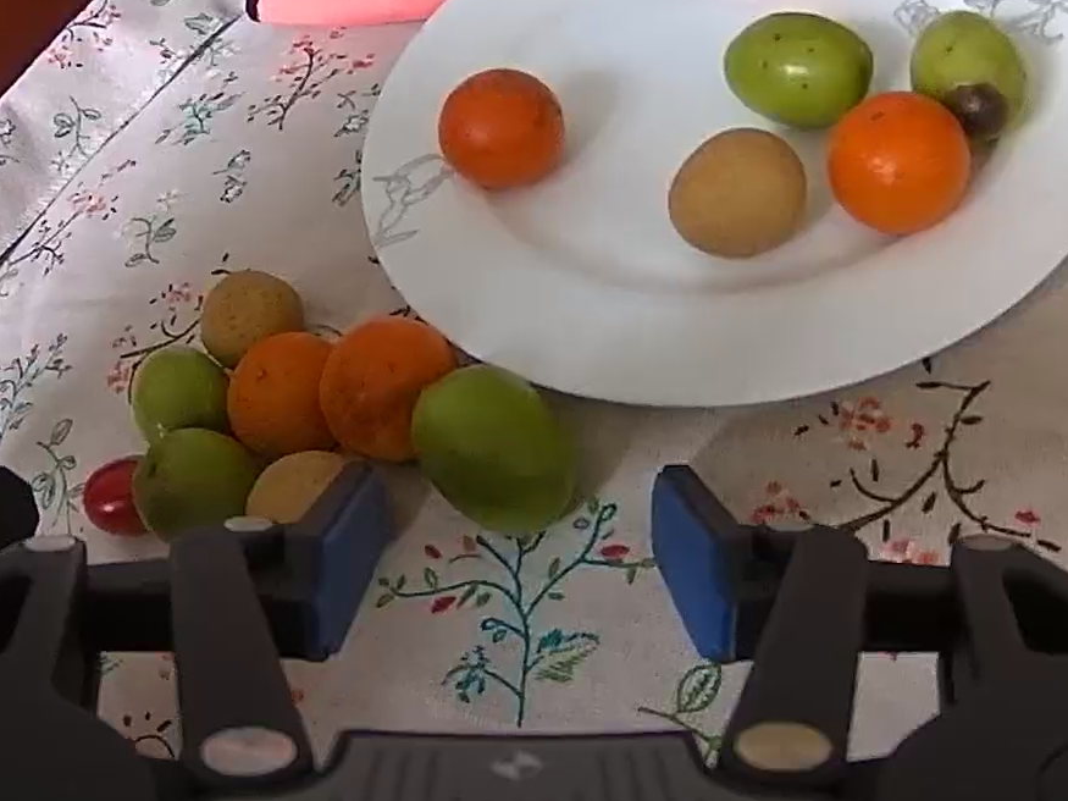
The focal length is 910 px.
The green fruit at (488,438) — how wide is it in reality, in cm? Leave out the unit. 3.6
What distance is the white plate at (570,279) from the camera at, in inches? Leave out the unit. 8.1
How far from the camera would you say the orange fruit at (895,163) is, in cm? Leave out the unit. 16.9
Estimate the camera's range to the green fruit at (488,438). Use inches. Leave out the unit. 6.6
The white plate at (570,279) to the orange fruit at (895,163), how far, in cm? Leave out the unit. 7.6
